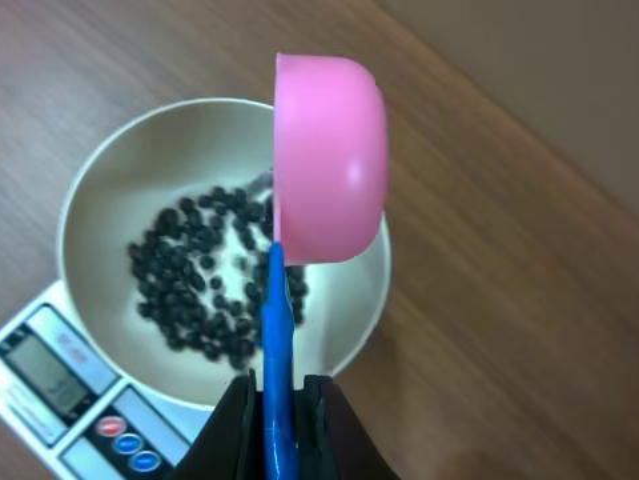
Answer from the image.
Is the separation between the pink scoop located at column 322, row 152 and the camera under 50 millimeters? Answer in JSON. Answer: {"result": false}
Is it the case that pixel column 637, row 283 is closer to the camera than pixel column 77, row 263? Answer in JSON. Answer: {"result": false}
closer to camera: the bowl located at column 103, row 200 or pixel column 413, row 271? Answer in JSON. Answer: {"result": "bowl located at column 103, row 200"}
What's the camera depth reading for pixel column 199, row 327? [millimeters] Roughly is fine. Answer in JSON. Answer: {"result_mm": 255}
